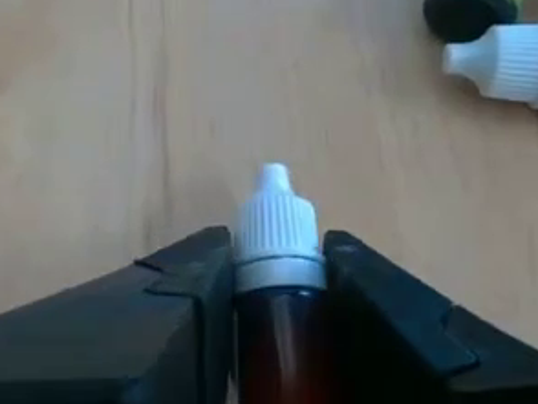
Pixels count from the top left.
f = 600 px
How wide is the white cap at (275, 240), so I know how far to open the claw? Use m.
0.012 meters

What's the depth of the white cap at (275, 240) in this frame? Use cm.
8.6 centimeters

